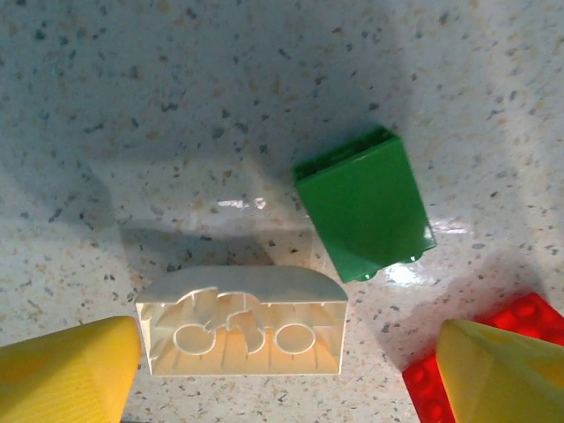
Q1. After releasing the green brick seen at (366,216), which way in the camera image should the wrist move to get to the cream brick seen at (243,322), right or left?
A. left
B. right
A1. A.

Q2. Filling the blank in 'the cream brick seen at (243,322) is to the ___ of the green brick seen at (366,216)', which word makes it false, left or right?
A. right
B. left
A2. A.

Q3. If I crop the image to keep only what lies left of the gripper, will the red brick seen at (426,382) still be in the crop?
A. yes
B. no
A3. B.

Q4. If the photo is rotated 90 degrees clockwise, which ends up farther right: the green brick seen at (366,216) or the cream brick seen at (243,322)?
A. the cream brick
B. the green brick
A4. B.

